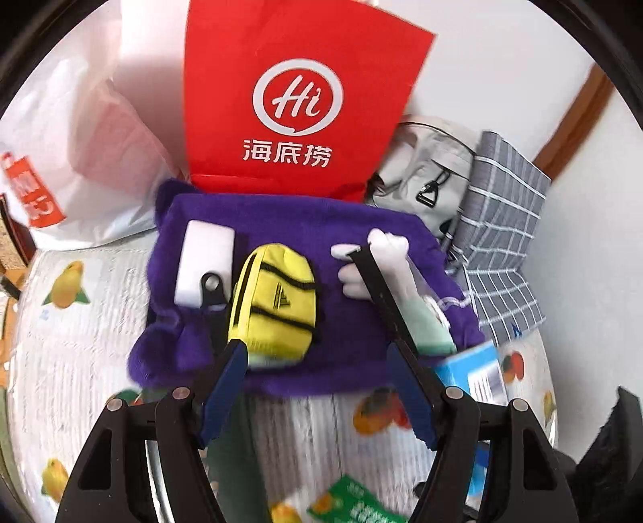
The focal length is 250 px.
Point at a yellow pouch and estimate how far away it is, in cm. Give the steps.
Location: (273, 298)
Edge pixels: (232, 300), (316, 311)
Span in pixels = sqrt((316 - 232)**2 + (311 - 300)**2) = 85 px
Real span ~ 7.4 cm
Distance = focal length * real span / span in pixels = 250 * 7.4 / 85 = 21.8 cm
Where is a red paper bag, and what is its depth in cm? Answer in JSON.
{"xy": [297, 91], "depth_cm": 18.2}
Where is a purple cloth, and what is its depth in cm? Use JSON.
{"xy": [347, 358], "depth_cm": 23.5}
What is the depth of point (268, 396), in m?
0.20
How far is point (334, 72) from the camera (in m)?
0.17
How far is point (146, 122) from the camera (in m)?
0.20
